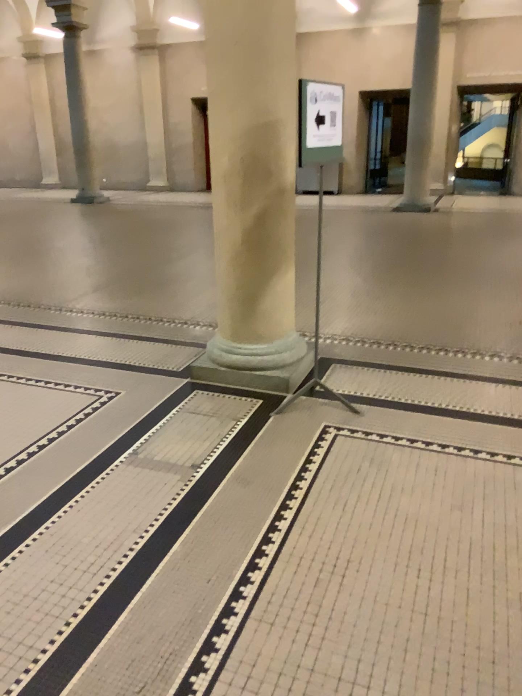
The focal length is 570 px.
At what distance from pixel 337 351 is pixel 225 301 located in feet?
3.50

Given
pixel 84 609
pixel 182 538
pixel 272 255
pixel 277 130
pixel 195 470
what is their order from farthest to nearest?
pixel 272 255 → pixel 277 130 → pixel 195 470 → pixel 182 538 → pixel 84 609

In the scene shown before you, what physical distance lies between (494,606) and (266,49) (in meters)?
2.94

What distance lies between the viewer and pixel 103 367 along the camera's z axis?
164 inches

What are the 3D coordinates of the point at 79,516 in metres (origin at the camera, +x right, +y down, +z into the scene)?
(-0.79, 0.77, 2.53)

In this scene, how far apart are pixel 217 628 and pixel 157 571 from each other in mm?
373

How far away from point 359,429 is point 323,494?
0.68m

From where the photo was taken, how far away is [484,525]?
2.44 meters

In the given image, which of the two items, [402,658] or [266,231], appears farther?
[266,231]

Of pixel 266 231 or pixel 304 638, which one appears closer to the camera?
pixel 304 638

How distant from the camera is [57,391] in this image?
149 inches

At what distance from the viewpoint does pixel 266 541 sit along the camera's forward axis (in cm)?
235

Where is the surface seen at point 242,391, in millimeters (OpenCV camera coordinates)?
(-117, 335, 3768)

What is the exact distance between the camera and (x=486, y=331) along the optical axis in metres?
4.66

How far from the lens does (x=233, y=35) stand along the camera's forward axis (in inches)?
127

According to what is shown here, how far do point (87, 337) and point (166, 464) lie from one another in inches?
85.7

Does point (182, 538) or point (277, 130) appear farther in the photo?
point (277, 130)

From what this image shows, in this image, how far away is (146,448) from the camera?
10.1ft

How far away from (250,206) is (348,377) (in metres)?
1.32

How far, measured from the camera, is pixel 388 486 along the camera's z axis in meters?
2.71

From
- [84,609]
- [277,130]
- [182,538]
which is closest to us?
[84,609]

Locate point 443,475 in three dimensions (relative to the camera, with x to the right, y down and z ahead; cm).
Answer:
(89, 65, 278)

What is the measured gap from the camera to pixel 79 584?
2131mm
